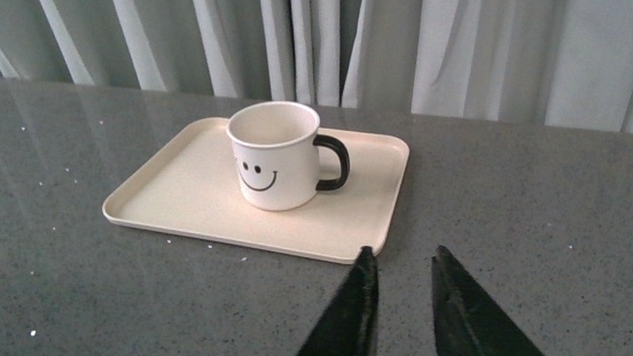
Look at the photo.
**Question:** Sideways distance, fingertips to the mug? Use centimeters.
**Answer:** For the mug: 9.6cm left.

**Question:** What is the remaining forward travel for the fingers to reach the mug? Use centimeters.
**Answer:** Estimated 30.4cm.

